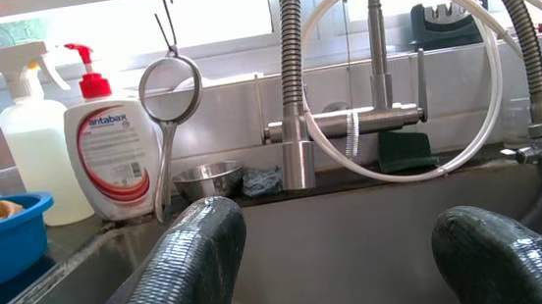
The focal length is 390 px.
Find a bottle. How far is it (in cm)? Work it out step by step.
Pixel: (31, 124)
Endpoints: (21, 45), (58, 225)
Apparent size = sqrt((58 - 21)**2 + (225 - 45)**2) = 184 px
Physical size ~ 20.1 cm
Distance from the camera = focal length * physical size / apparent size = 390 * 20.1 / 184 = 42.6 cm
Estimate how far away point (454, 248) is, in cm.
9.4
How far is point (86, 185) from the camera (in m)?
0.434
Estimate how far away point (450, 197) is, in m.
0.462
